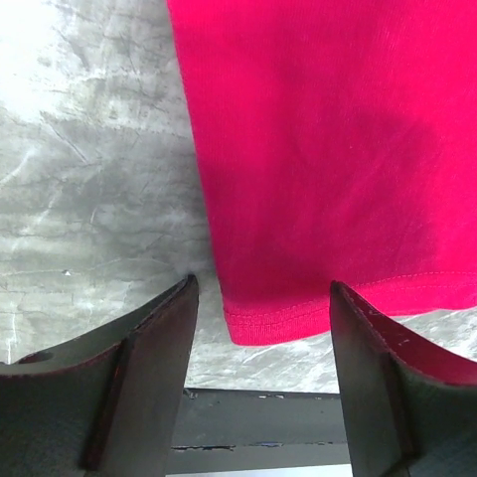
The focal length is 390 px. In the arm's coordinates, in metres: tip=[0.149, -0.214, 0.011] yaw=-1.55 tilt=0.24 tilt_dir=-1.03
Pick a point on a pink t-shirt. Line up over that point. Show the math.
Pink t-shirt: at (359, 149)
Going straight down, the gripper lands at: (262, 287)
Gap right in the picture ~ 0.030 m
Gap up in the picture ~ 0.056 m
Picture right, in the arm's axes = (cos(yaw), sin(yaw)) = (cos(-1.55), sin(-1.55)) = (0.021, -1.000)
Picture up, in the arm's axes = (-sin(yaw), cos(yaw)) = (1.000, 0.021)
Move = gap right * picture right + gap up * picture up = 0.030 * (0.021, -1.000) + 0.056 * (1.000, 0.021) = (0.057, -0.029) m
Goal = tip + move = (0.149, -0.214) + (0.057, -0.029) = (0.206, -0.243) m
Distance to move = sqrt(0.057**2 + (-0.029)**2) = 0.064 m
Lined up before moving (within 0.02 m)? 0.064 >= 0.02, so no
